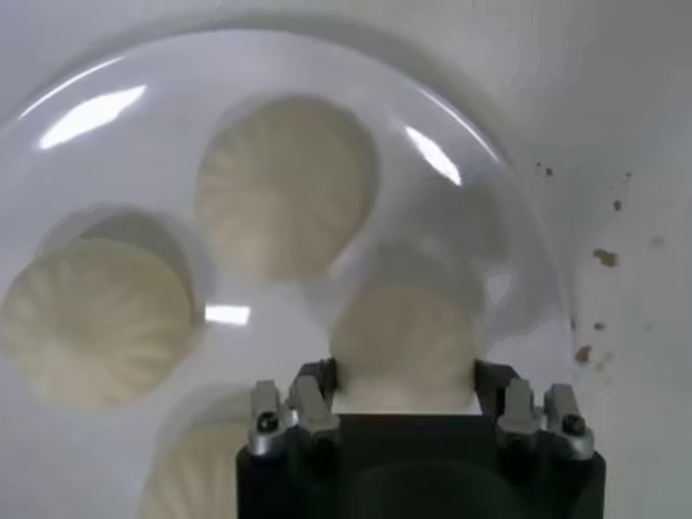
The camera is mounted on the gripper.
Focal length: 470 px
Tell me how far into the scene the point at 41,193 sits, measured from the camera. Maybe 9.0 inches.
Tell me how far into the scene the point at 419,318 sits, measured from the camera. Maybe 8.9 inches.
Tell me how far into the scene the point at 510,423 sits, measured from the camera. Maybe 5.9 inches.
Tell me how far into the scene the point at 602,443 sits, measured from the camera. Maybe 9.7 inches.
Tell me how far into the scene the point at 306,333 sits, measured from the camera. Maybe 9.4 inches.
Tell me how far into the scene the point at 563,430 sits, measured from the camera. Maybe 5.8 inches.
